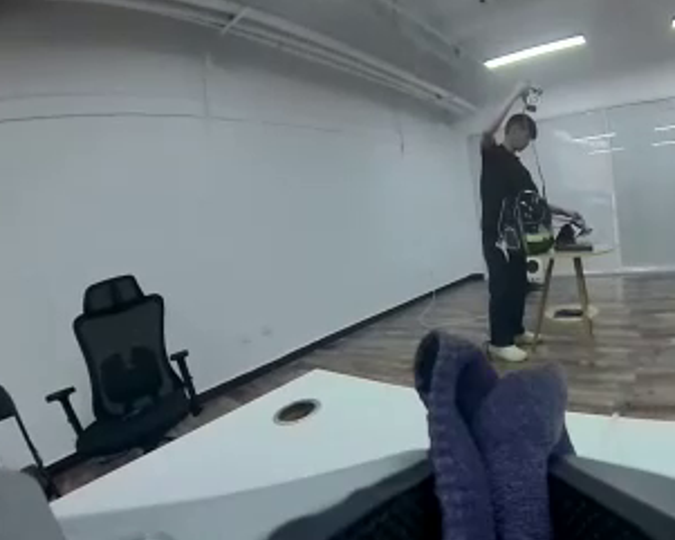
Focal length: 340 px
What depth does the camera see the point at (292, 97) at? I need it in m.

3.072 m.

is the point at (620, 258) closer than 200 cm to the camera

No.

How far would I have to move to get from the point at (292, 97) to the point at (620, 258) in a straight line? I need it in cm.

394.7 cm.

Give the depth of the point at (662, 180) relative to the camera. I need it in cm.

253.0 cm.

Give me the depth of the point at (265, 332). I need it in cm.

286.8 cm.

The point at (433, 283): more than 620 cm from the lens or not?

No.

